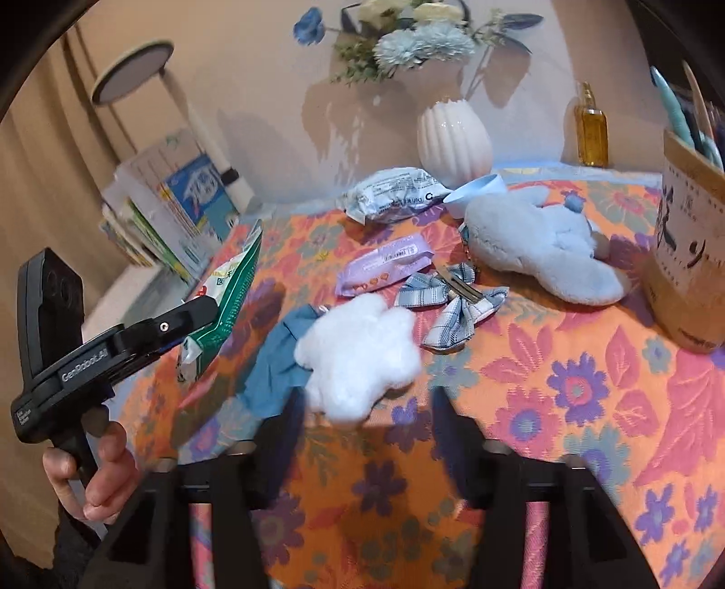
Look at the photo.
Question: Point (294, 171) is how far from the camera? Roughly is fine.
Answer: approximately 0.47 m

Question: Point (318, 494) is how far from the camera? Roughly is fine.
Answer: approximately 0.14 m

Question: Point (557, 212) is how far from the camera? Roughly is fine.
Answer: approximately 0.16 m

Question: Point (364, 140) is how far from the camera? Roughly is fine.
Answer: approximately 0.39 m

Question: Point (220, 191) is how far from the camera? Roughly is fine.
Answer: approximately 0.49 m

